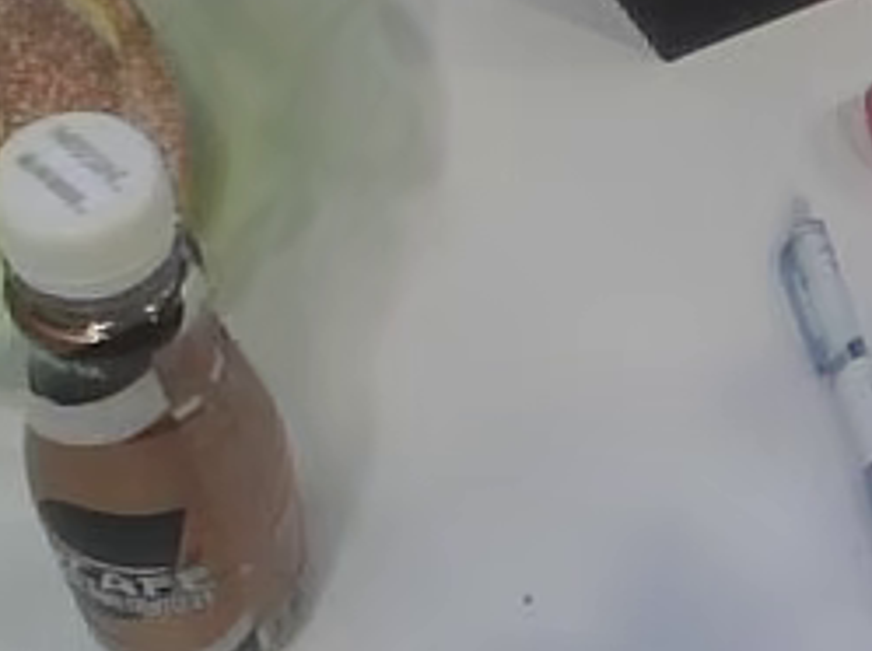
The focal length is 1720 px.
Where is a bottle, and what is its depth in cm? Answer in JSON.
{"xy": [159, 467], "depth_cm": 34.9}
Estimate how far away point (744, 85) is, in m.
0.537
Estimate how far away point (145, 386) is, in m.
0.333
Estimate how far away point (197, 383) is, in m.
0.344
